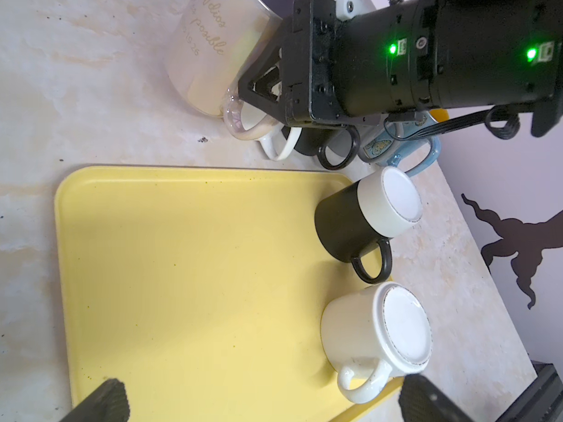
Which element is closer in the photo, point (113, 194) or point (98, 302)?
point (98, 302)

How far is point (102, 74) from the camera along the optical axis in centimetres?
31.8

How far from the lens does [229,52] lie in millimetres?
255

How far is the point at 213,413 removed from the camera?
245 mm

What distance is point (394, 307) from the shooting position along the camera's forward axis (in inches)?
11.87

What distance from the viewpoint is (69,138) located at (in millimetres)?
271

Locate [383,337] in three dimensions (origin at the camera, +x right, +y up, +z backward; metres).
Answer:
(0.092, -0.108, -0.281)

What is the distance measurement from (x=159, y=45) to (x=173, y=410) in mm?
377

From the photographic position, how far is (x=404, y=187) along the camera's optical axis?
360 mm

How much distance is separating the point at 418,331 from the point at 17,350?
1.097 feet

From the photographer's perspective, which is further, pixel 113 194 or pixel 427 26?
pixel 113 194

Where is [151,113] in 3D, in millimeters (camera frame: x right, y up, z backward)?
(-144, 100, -333)

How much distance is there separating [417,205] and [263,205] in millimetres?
176

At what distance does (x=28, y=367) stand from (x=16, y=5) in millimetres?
319

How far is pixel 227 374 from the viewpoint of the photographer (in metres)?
0.26

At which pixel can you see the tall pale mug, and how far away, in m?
[212, 42], 0.254 m

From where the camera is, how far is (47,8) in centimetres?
31.2

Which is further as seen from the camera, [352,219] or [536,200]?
[536,200]
